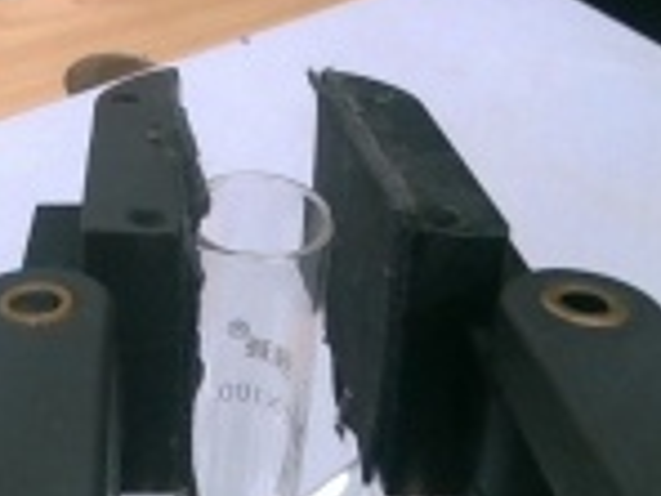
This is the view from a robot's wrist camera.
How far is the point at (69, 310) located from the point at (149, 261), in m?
0.010 meters

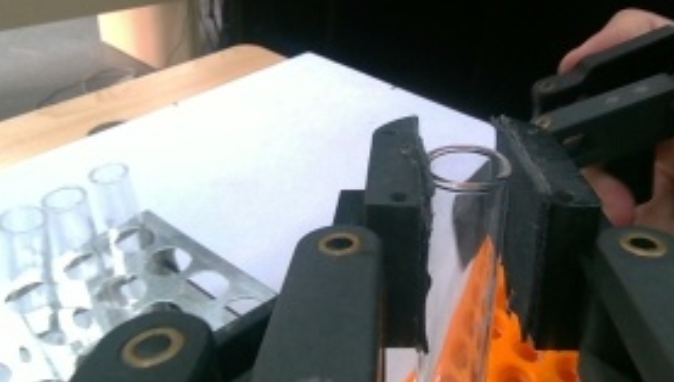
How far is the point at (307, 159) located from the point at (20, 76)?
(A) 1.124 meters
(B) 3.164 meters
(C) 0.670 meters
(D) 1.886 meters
D

